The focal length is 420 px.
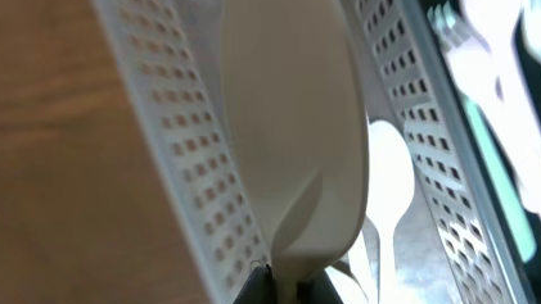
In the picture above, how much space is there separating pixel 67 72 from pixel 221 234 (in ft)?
0.532

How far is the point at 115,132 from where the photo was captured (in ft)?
0.912

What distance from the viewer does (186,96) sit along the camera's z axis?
22.4cm

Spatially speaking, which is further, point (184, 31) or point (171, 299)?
point (171, 299)

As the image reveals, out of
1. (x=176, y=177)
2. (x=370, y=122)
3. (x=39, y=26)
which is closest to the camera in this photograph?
(x=176, y=177)

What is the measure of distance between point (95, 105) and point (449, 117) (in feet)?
0.718

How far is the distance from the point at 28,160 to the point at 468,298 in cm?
29.4

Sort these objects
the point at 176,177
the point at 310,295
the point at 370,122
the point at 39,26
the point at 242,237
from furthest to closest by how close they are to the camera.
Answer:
1. the point at 39,26
2. the point at 370,122
3. the point at 242,237
4. the point at 176,177
5. the point at 310,295

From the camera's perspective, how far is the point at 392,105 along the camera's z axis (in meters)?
0.250

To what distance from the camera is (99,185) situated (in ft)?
0.931

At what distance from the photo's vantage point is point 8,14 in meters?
0.278

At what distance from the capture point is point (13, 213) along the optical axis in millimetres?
294

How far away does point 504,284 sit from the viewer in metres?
0.167

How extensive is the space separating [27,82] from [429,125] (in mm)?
255

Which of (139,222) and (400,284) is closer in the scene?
(400,284)

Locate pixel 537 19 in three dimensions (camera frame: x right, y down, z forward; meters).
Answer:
(0.152, -0.075, 0.228)

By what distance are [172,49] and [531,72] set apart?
20.4 cm

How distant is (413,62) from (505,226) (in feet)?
0.256

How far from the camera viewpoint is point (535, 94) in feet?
0.765

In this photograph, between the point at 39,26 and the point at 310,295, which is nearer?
the point at 310,295

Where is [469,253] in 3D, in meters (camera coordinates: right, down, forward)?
(0.099, 0.050, 0.205)

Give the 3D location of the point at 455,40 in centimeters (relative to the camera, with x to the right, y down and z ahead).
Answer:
(10.4, -6.3, 22.8)

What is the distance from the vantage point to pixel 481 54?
0.231 m
